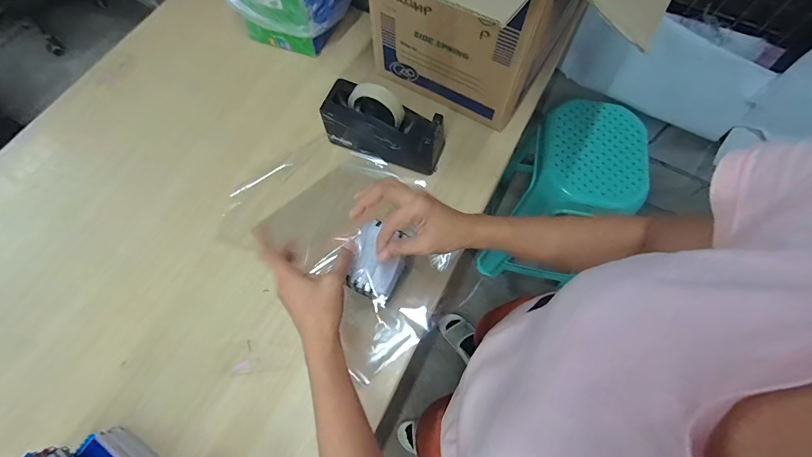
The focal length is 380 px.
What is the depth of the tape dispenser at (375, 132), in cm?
62.5
